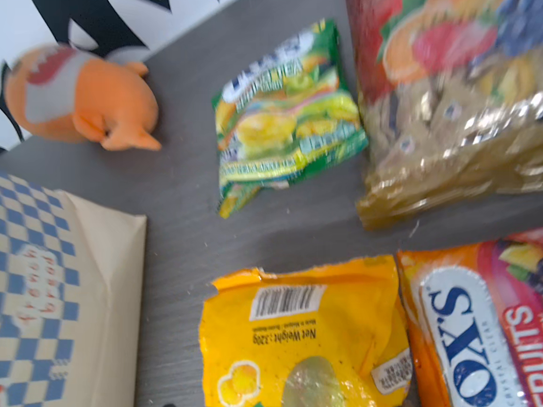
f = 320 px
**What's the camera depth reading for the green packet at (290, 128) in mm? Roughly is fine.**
254

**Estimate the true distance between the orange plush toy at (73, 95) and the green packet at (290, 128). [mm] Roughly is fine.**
248

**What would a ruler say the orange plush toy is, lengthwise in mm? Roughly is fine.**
166

